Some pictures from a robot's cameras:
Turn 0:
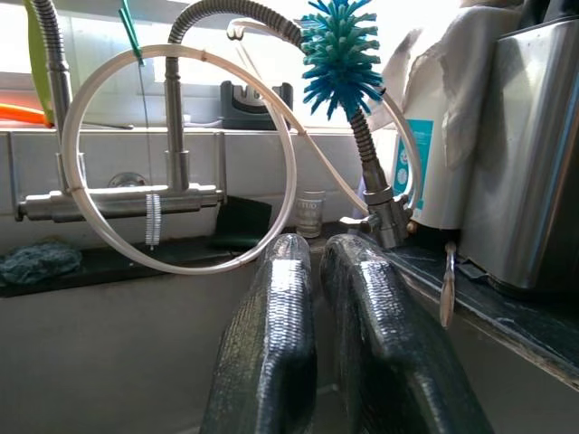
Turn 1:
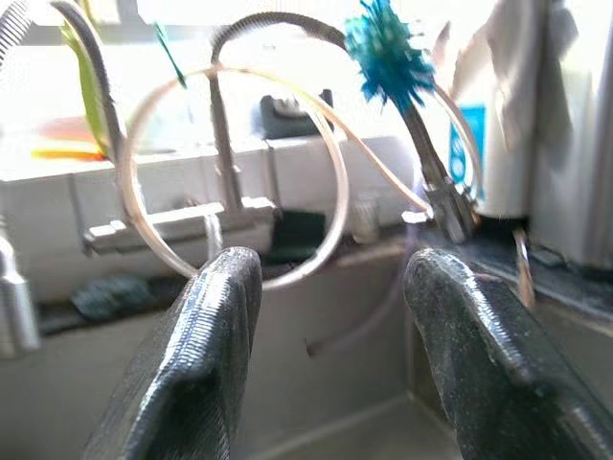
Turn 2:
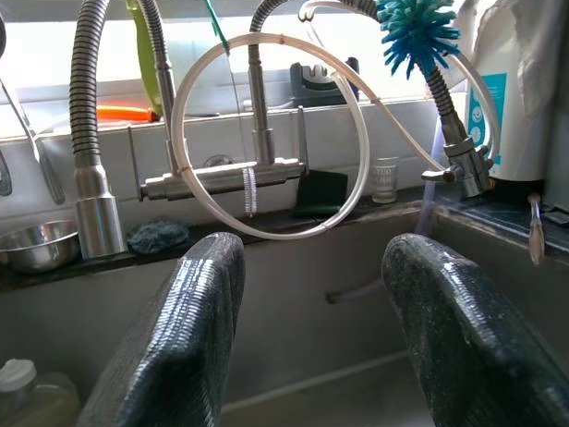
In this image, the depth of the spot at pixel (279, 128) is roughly 43.6cm.
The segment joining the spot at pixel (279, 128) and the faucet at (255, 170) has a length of 6.1cm.
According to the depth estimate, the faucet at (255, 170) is 41.9cm from the camera.
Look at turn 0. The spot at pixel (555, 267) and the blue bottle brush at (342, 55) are 26.6cm apart.
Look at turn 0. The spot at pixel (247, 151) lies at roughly 42.6cm from the camera.
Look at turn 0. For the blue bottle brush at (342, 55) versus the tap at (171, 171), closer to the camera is the blue bottle brush.
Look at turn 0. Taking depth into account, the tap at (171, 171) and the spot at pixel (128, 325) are 16.8cm apart.
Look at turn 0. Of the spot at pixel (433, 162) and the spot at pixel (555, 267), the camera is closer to the spot at pixel (555, 267).
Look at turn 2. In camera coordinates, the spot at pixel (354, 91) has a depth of 49.6cm.
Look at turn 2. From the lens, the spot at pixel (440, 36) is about 28.2cm away.
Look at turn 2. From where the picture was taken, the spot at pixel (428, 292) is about 7.6cm away.
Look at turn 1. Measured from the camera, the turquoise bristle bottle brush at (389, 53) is 26.5cm away.
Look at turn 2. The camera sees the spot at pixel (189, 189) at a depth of 40.1cm.
